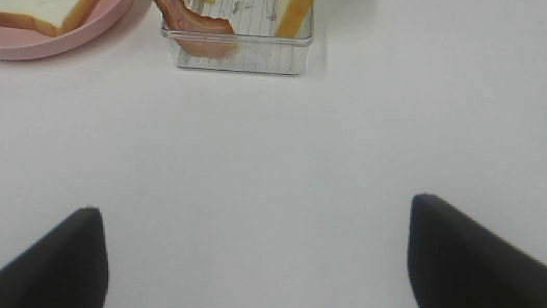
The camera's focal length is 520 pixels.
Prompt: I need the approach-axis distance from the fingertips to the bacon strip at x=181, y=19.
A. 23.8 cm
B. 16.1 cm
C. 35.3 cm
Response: C. 35.3 cm

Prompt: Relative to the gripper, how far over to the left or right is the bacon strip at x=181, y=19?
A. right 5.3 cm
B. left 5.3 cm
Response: B. left 5.3 cm

